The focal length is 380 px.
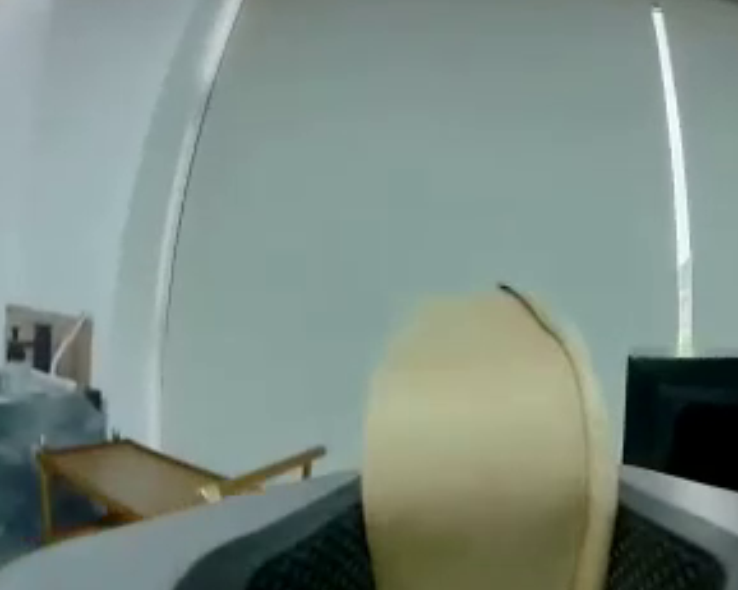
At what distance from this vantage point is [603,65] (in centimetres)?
105.7

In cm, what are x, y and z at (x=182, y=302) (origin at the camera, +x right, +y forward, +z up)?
(-65.6, 135.7, -2.7)

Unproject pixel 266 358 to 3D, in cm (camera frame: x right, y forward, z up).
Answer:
(-33.0, 126.0, -20.3)

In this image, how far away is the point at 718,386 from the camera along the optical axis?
187 mm

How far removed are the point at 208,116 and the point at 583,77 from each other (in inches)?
54.38

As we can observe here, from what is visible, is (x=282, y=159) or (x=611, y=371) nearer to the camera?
(x=611, y=371)

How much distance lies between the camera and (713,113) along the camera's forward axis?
935 millimetres

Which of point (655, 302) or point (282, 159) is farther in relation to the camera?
point (282, 159)

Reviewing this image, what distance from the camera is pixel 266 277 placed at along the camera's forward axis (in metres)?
1.283

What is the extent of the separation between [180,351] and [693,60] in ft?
7.063

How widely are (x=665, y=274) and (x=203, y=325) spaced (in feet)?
5.011

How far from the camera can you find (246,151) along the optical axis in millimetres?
1349

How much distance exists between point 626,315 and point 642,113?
710 millimetres

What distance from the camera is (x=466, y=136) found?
1.158 m

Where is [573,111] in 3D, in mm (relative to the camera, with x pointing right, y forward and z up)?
(649, 1076, 622)

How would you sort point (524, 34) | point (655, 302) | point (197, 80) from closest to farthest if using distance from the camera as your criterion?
point (655, 302) → point (524, 34) → point (197, 80)

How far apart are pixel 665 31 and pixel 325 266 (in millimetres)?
1537

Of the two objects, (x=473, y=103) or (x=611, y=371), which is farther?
(x=473, y=103)

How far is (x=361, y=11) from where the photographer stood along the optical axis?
1.301 m

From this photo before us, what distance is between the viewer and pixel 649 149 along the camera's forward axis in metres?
0.999

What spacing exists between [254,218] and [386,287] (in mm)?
518

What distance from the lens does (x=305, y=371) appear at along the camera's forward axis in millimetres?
1224

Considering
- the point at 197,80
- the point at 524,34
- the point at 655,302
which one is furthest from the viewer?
the point at 197,80
